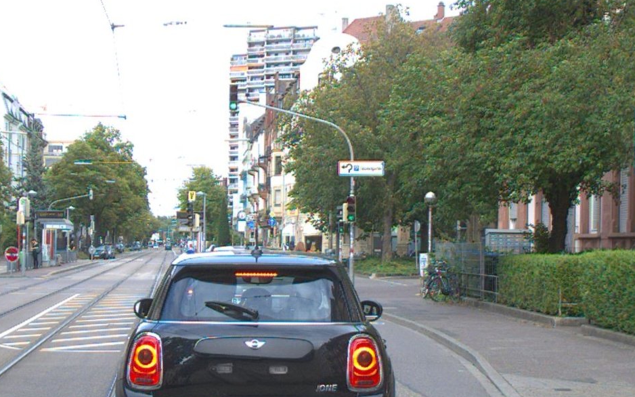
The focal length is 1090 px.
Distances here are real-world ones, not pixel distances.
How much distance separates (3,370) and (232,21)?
24.7 metres

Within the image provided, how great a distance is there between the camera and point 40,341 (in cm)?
1724

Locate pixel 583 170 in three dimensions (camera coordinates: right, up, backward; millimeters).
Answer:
(5627, 562, -23656)

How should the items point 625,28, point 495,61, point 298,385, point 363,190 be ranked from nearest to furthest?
1. point 298,385
2. point 495,61
3. point 625,28
4. point 363,190

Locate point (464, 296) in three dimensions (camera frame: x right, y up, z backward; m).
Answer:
(3.70, -2.37, -27.89)

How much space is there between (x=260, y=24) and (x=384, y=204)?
70.8 feet

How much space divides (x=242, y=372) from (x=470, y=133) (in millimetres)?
16651

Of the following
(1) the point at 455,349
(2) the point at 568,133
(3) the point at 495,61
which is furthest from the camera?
(3) the point at 495,61

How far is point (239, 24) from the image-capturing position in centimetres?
3659

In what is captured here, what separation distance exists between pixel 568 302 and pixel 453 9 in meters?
8.20

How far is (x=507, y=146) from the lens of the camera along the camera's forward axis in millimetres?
21308

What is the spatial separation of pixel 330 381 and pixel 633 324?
10838mm

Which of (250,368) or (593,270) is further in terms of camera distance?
(593,270)

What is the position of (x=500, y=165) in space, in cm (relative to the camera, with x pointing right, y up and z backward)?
(351, 59, -2133)

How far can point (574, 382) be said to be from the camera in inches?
495

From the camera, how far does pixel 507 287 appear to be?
23.5 meters

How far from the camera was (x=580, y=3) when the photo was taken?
24.1 metres

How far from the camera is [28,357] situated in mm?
14825

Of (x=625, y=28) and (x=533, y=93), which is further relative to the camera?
(x=625, y=28)

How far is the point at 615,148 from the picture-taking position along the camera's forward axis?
20.6 metres

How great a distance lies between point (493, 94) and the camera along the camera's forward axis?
71.8 ft

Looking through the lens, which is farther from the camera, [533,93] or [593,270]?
[533,93]

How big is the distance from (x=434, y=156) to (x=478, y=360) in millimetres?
9137
